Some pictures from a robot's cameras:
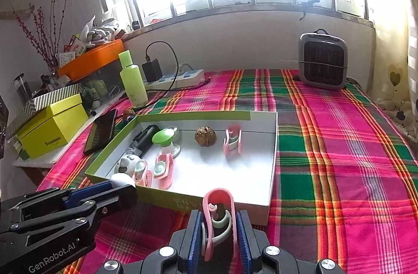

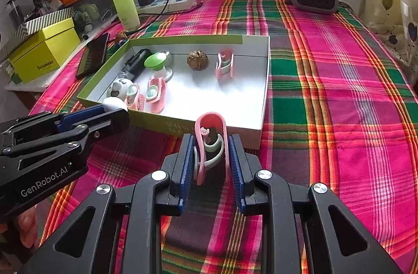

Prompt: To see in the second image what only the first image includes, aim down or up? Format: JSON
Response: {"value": "up"}

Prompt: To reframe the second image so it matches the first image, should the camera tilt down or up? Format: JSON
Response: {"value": "up"}

